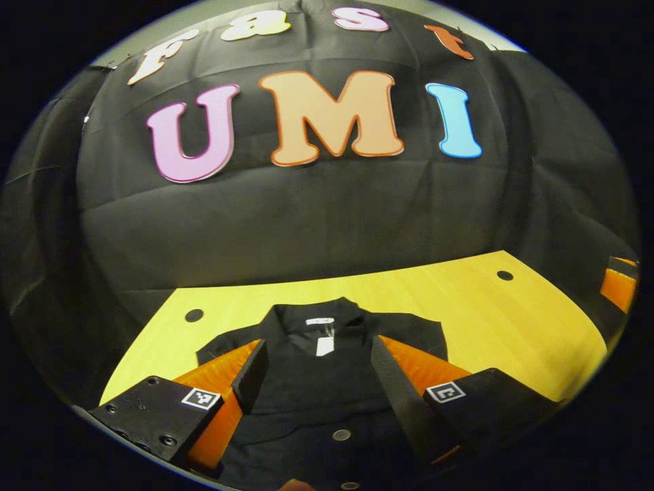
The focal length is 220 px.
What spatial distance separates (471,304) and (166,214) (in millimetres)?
776

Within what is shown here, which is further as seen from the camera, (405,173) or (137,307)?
(137,307)

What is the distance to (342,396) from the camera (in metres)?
0.213

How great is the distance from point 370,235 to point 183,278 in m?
0.558

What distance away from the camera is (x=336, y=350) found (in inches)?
11.88

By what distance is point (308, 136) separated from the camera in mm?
423

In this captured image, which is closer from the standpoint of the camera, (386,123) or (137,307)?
(386,123)

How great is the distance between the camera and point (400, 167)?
462mm

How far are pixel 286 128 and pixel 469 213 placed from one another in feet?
1.778

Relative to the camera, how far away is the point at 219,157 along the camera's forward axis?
424 mm

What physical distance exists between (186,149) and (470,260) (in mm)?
864

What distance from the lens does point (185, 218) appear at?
463 millimetres

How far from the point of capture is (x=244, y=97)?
1.212 feet

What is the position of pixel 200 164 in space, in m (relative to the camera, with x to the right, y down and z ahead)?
(-0.304, -0.228, 0.424)

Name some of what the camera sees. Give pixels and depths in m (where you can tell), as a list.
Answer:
- table [492,320]
- white tag [323,344]: 0.321 m
- black garment [322,389]: 0.229 m

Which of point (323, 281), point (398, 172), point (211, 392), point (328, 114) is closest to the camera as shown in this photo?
point (211, 392)

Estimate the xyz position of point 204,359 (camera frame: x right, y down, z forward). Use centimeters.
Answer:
(-21.1, 22.5, 28.0)

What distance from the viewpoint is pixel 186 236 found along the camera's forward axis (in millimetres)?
483
